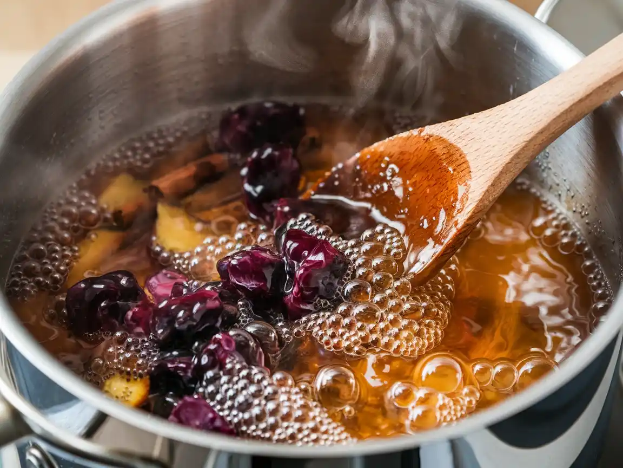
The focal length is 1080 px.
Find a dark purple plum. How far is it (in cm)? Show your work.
Location: (261, 126)
Edge pixels: (218, 132), (304, 119)
Size in pixels = √((304 - 218)² + (132 - 119)²) = 87 px
Actual size ≈ 3.3 cm
Depth = focal length · actual size / size in pixels = 1080 · 3.3 / 87 = 41.0 cm
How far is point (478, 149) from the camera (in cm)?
34.9
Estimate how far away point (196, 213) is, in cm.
39.5
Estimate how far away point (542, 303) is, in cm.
36.3
